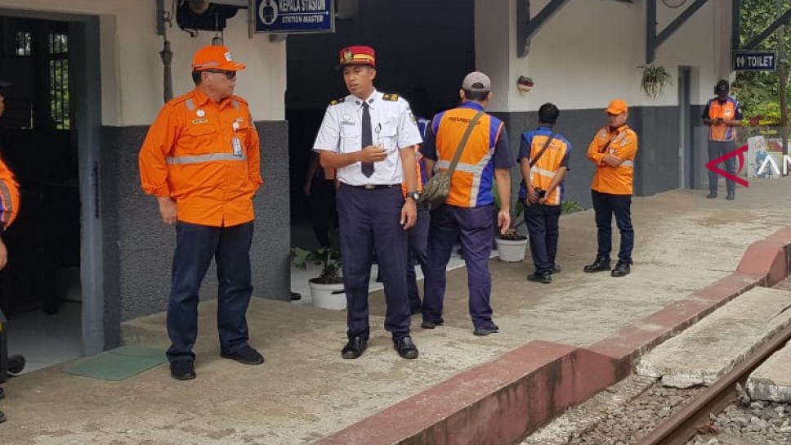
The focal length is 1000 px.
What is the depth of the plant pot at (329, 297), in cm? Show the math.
Endpoints: (310, 294), (345, 294)
Real span: about 28.4 cm
Span in pixels = 345 - 310 = 35 px
Distance = focal length * real span / span in pixels = 1000 * 28.4 / 35 = 811.4 cm
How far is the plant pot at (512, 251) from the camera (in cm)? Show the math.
Endpoints: (496, 246), (527, 246)
Real span: about 32.1 cm
Span in pixels = 527 - 496 = 31 px
Distance = focal length * real span / span in pixels = 1000 * 32.1 / 31 = 1035.5 cm
